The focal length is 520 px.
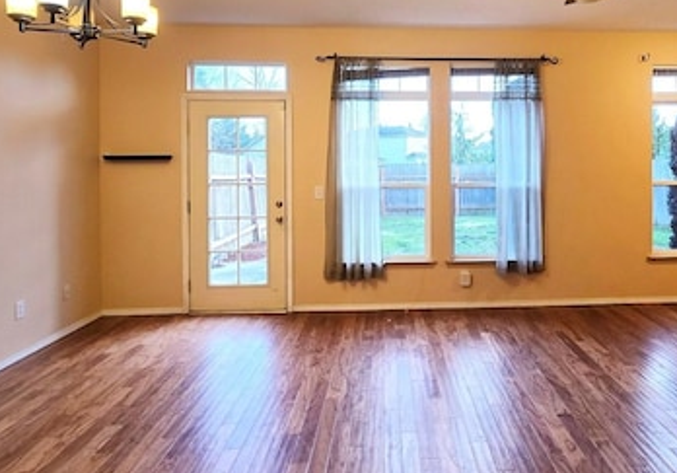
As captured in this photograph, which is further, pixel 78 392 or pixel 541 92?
pixel 541 92

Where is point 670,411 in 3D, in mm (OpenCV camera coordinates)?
(1870, 982, 2709)

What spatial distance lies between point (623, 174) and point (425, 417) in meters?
3.39

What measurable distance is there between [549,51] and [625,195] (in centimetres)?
163

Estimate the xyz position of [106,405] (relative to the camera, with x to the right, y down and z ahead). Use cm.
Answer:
(-130, 96, 337)

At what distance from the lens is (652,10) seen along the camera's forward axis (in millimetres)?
3901

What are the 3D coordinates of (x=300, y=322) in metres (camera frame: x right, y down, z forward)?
(-0.29, 0.75, 4.85)

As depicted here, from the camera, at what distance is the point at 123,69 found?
508 centimetres

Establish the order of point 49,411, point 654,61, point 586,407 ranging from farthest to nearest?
point 654,61, point 49,411, point 586,407

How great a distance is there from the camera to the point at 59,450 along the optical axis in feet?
9.50

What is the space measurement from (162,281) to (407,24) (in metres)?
3.33

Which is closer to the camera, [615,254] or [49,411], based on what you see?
[49,411]

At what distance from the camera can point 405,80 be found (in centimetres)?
485

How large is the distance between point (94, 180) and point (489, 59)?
384 cm

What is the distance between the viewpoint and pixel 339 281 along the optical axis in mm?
5078

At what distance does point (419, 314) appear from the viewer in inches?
192

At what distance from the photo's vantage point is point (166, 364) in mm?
3975

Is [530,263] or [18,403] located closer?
[18,403]

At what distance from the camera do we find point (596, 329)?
4135 mm

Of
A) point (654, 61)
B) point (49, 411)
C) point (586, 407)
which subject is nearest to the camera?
point (586, 407)

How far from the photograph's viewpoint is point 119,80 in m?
5.10

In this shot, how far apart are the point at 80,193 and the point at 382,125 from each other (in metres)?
2.72

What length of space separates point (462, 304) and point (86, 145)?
3723 millimetres
